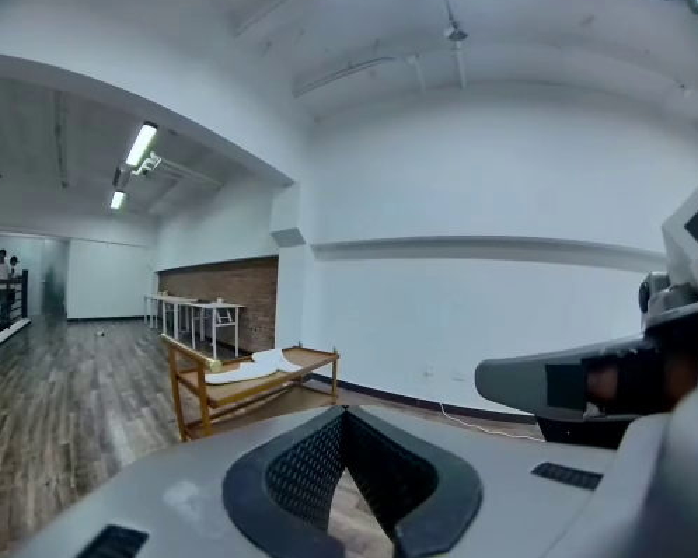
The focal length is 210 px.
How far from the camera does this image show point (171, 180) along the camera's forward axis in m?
3.284

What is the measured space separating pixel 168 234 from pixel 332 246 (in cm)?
486.9

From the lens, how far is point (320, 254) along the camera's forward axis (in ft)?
7.539

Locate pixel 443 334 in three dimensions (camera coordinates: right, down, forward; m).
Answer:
(0.796, 0.451, 1.661)

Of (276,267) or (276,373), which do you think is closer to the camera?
(276,373)

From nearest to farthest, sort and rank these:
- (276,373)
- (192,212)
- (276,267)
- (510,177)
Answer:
1. (276,373)
2. (510,177)
3. (276,267)
4. (192,212)

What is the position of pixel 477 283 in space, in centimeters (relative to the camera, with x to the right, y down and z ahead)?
(103.5, 2.2, 158.6)

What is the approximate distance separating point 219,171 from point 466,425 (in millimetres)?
4860

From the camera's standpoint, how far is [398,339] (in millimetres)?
1825

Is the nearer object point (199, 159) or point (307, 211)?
point (307, 211)

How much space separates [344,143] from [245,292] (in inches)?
90.46

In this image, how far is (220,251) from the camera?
3.052 m

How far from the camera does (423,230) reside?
1.681 metres

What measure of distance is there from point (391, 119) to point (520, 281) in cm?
190.3

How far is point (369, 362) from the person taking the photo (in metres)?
1.921

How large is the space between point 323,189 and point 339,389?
2076mm

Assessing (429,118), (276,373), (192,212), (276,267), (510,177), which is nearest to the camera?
(276,373)

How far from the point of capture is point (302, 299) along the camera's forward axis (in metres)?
2.119

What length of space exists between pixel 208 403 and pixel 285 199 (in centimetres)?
211.9

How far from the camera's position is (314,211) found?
2197 millimetres

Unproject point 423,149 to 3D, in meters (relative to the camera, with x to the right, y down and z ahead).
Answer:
(0.669, -1.172, 1.739)

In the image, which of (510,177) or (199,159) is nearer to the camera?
(510,177)

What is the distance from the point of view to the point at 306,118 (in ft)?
7.136
